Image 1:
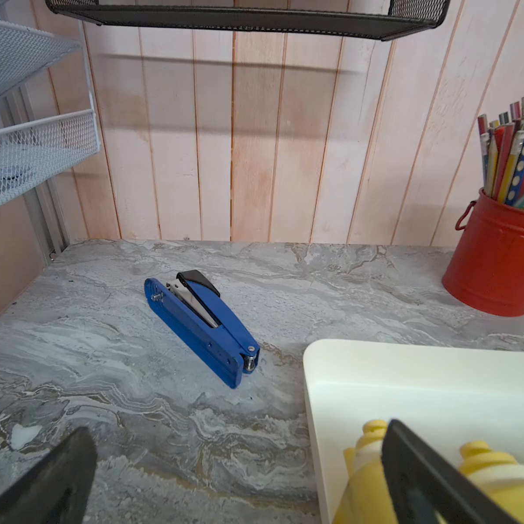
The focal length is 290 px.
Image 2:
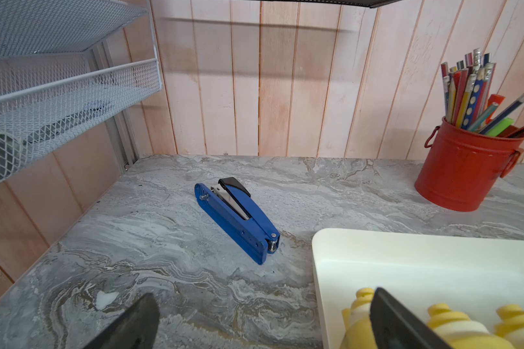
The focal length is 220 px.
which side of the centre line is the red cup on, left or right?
right
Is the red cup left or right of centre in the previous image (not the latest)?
right
